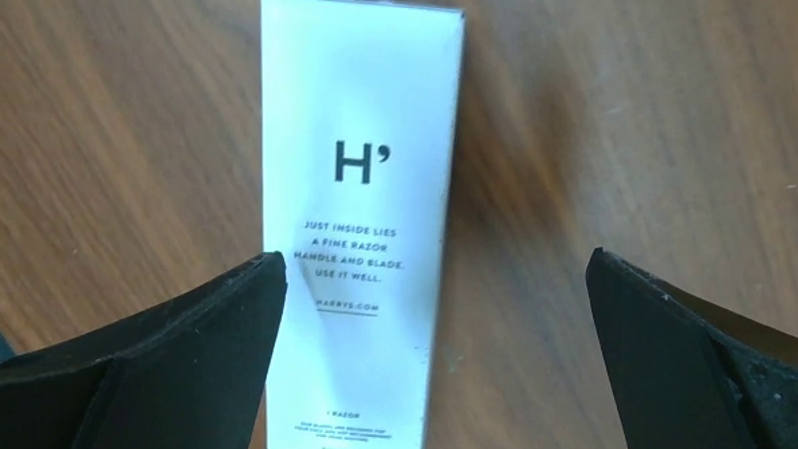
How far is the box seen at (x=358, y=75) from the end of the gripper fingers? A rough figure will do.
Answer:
2 inches
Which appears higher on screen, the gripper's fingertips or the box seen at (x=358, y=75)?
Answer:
the box seen at (x=358, y=75)
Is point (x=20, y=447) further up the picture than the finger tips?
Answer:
no
